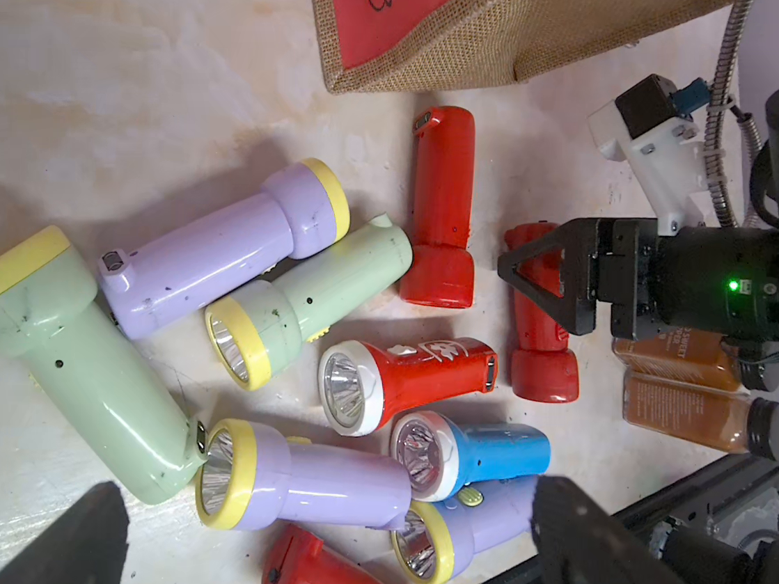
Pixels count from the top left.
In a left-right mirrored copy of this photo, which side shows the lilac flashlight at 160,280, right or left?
Right
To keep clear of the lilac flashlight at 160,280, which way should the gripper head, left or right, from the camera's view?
Right
